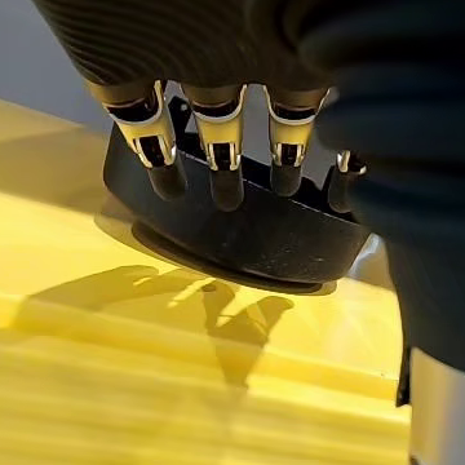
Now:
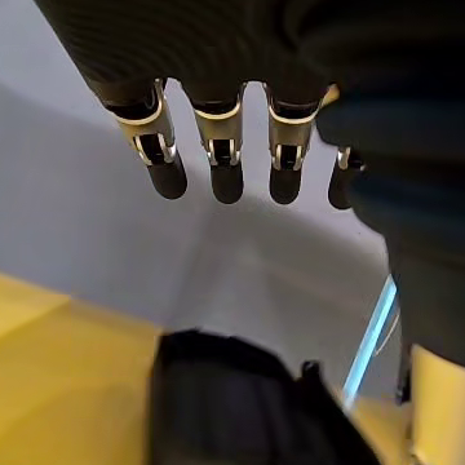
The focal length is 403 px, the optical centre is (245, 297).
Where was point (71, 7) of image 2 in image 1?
on the gripper
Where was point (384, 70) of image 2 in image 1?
on the gripper
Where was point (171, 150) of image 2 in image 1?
on the gripper
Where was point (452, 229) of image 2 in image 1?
on the gripper
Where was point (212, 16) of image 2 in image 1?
on the gripper
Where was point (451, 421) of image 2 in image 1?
on the gripper
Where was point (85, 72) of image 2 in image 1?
on the gripper
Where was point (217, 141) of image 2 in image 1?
on the gripper
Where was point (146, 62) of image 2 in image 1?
on the gripper
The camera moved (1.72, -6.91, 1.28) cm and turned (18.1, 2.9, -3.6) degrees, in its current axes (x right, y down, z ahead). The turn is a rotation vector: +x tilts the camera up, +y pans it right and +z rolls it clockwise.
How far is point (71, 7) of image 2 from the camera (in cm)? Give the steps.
Same point in image 1: it moves with the camera, so can't triangulate
Depth by eye ≈ 7.4 cm
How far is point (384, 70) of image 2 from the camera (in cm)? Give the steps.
Same point in image 1: it moves with the camera, so can't triangulate
Depth by eye ≈ 4.7 cm
